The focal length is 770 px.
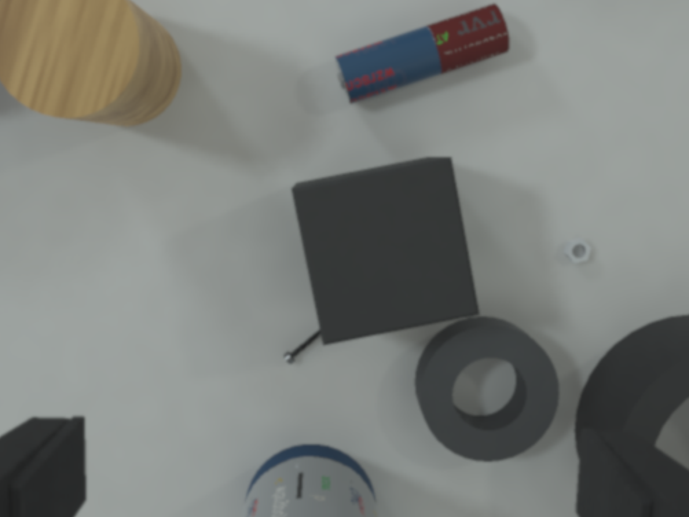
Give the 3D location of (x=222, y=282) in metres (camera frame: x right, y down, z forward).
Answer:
(-0.054, 0.011, 0.340)

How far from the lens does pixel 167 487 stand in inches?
13.86

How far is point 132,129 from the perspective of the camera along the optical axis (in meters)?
0.330

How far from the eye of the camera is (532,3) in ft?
1.074

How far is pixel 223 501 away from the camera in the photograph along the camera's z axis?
35.4 centimetres

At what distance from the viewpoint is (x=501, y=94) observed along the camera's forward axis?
1.090 feet

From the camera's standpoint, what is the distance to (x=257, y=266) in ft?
1.114

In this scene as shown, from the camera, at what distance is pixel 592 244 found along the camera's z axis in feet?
1.124

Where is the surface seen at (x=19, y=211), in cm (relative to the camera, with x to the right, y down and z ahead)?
(-14.2, -2.1, 33.3)

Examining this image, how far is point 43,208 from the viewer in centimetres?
33.3

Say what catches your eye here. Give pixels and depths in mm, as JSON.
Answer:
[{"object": "battery", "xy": [422, 52], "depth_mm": 308}, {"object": "nut", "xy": [582, 255], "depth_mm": 340}, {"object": "cube", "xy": [385, 249], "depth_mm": 280}, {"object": "bolt", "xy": [300, 348], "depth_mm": 341}, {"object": "cylinder", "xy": [81, 50], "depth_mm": 250}]
